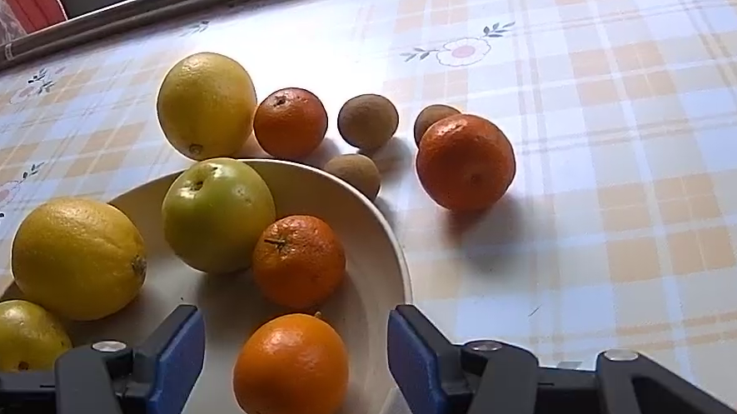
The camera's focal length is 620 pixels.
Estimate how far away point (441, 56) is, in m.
0.345
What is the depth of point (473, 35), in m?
0.351
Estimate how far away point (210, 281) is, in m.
0.264
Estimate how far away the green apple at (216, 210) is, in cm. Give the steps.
Physical size ≈ 4.7 cm
Opposite edges: (187, 263), (244, 163)
Apparent size = √((244 - 187)² + (263 - 163)²) = 115 px
Distance from the camera = focal length · physical size / apparent size = 620 · 4.7 / 115 = 25.3 cm
